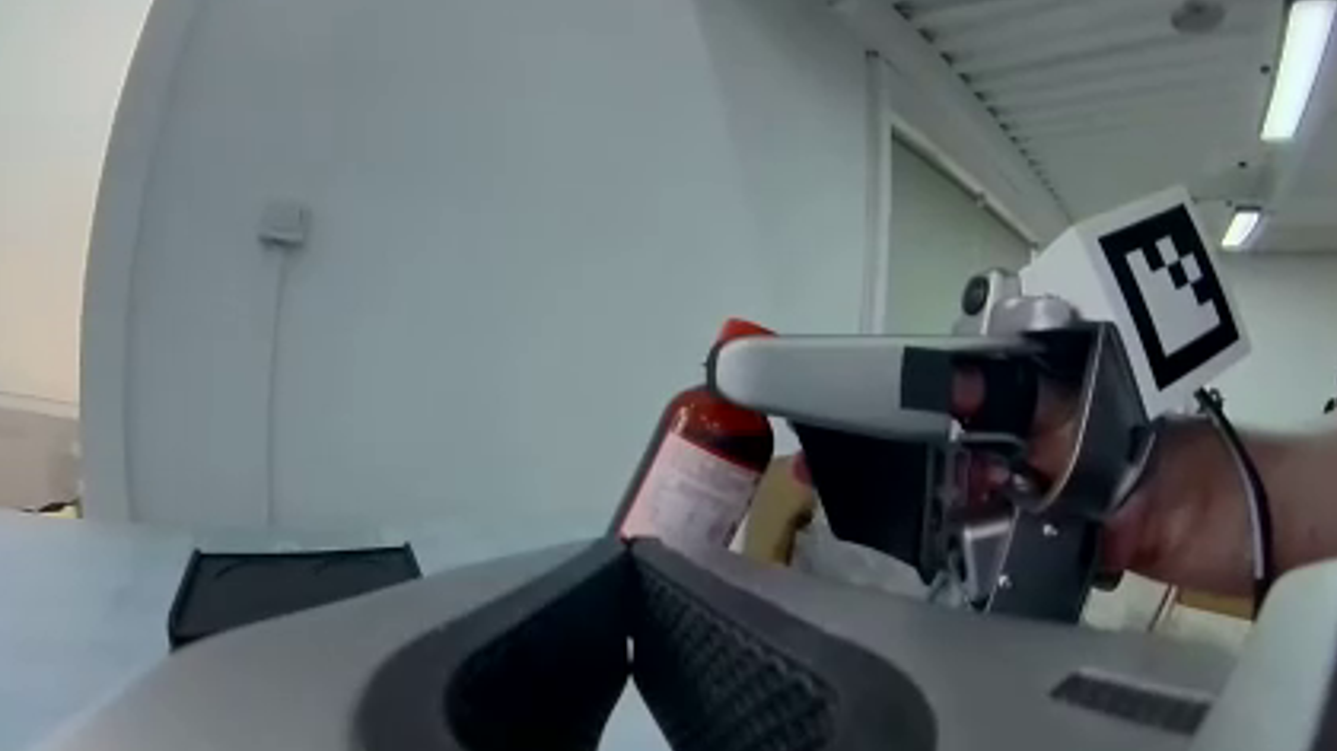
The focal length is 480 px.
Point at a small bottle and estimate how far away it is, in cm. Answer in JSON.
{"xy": [705, 466], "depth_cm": 16.6}
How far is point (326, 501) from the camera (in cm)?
86.2
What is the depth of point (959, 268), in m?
2.687
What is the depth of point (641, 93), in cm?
123.1
